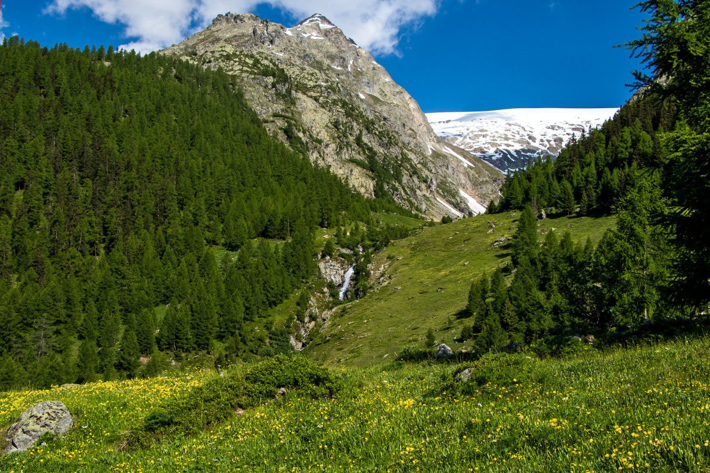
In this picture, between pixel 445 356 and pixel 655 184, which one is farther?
pixel 655 184

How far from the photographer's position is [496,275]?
60.0 m

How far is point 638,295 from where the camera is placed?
32688 mm

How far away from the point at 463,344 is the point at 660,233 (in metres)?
32.3

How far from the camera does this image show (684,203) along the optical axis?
14.6 metres

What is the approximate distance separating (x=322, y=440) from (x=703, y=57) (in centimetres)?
1827

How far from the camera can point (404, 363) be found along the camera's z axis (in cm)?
1928

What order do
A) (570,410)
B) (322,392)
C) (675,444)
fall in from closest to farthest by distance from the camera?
(675,444)
(570,410)
(322,392)

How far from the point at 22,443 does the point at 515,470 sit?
11688 mm

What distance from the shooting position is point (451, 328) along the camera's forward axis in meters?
54.1

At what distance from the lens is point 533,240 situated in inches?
3019

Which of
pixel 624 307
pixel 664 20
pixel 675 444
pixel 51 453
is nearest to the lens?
pixel 675 444

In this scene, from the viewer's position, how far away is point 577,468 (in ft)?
17.5

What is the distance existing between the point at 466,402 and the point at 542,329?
40383mm

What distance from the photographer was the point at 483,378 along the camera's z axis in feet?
35.2

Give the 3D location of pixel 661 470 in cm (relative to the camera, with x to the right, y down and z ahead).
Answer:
(392, 300, 493)

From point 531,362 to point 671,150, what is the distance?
1108 centimetres

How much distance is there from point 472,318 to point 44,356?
85.8m

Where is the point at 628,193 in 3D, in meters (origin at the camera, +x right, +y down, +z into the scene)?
(25.83, -4.06, 36.50)

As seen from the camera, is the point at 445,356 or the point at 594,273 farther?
the point at 594,273

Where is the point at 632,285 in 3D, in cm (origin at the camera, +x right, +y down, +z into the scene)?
(2410, 429, 3347)

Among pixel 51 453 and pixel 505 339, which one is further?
pixel 505 339

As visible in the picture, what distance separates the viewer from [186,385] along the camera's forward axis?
1412cm
